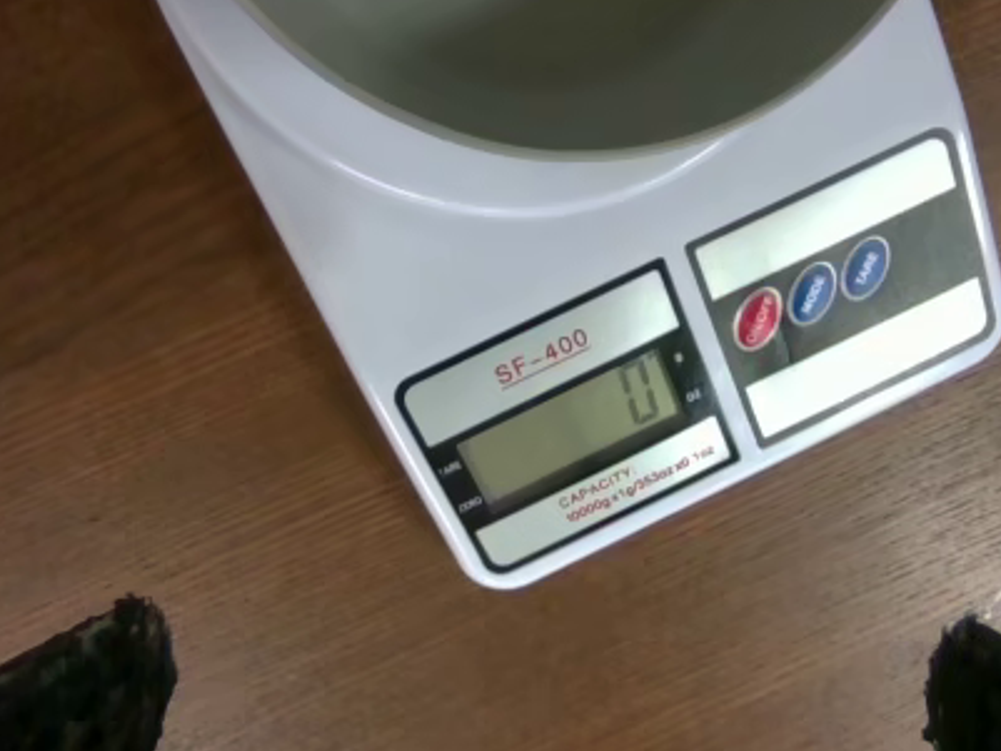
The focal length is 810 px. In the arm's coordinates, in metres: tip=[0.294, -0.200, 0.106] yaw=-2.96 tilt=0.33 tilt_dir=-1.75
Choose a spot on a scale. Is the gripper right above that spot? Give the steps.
Scale: pixel (622, 320)
Spot straight below the gripper: (512, 454)
Offset right in the picture ≈ 0.025 m
Offset up in the picture ≈ 0.032 m
Picture right, in the arm's axes = (cos(yaw), sin(yaw)) = (cos(-2.96), sin(-2.96)) = (-0.984, -0.181)
Picture up, in the arm's axes = (-sin(yaw), cos(yaw)) = (0.181, -0.984)
Move = offset right × picture right + offset up × picture up = 0.025 × (-0.984, -0.181) + 0.032 × (0.181, -0.984) = (-0.019, -0.036) m
Goal = tip + move = (0.294, -0.200) + (-0.019, -0.036) = (0.275, -0.236) m
Distance to move = √((-0.019)² + (-0.036)²) = 0.041 m
Lined up (within 0.02 m)? 0.041 ≥ 0.02, so no
